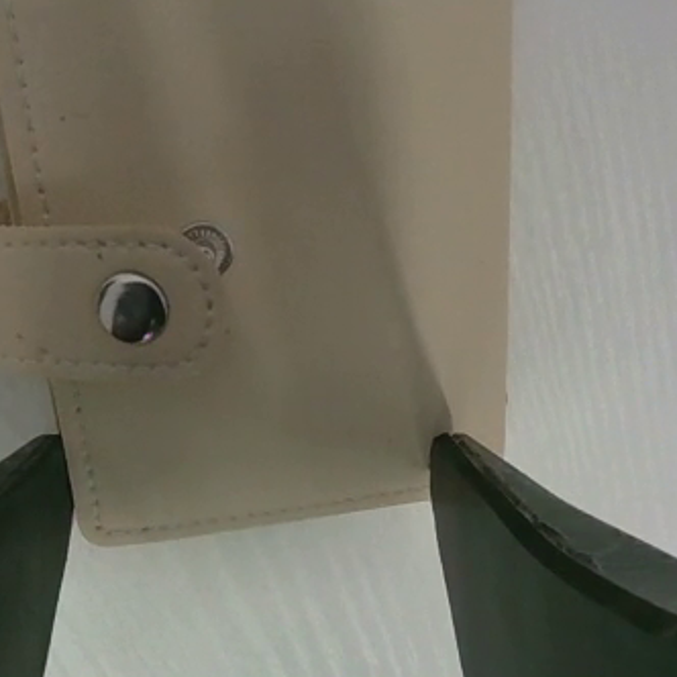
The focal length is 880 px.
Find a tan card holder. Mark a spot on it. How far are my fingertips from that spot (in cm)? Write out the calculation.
Where the fingertips would meet: pixel (247, 451), depth ≈ 15.0 cm
Tan card holder: pixel (245, 13), depth ≈ 12.0 cm
Ahead = object depth - fingertip depth = 12.0 - 15.0 = -3.0 cm
Right of the fingertips ≈ 0.0 cm
Down from the fingertips ≈ -6.3 cm
Total distance = √(ahead² + right² + down²) = √((-3.0)² + 0.0² + (-6.3)²) = 7.0 cm
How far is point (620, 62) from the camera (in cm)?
14.9
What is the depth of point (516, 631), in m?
0.101
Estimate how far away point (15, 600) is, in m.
0.113
